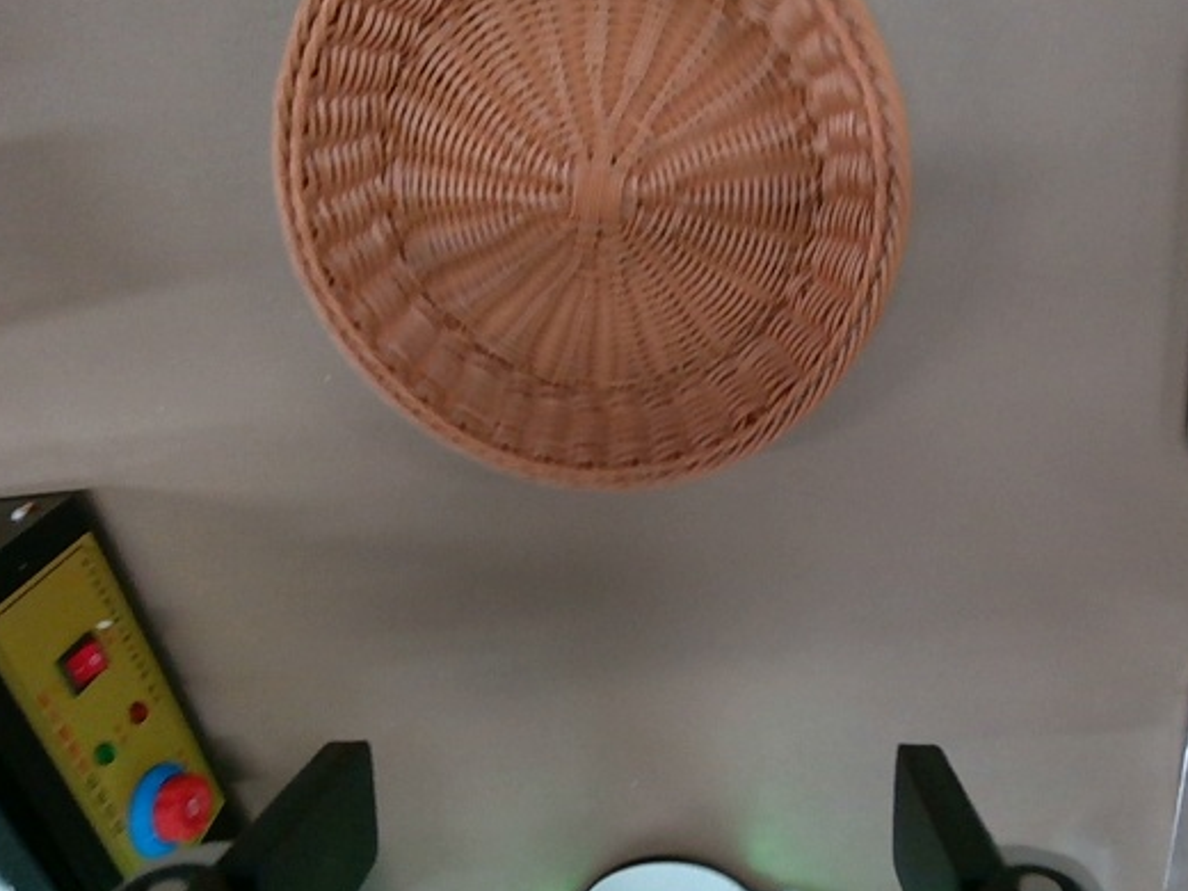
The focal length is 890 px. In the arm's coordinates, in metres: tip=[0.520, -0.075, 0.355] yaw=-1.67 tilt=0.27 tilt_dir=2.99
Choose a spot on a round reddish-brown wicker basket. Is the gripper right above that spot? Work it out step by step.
Round reddish-brown wicker basket: at (592, 151)
Where the gripper would land: (688, 299)
Offset right in the picture ≈ -0.045 m
Offset up in the picture ≈ 0.076 m
Picture right, in the arm's axes = (cos(yaw), sin(yaw)) = (cos(-1.67), sin(-1.67)) = (-0.099, -0.995)
Picture up, in the arm's axes = (-sin(yaw), cos(yaw)) = (0.995, -0.099)
Move = offset right × picture right + offset up × picture up = -0.045 × (-0.099, -0.995) + 0.076 × (0.995, -0.099) = (0.080, 0.037) m
Target = tip + move = (0.520, -0.075) + (0.080, 0.037) = (0.600, -0.038) m
Distance to move = √(0.080² + 0.037²) = 0.088 m
Lined up (within 0.02 m)? 0.088 ≥ 0.02, so no
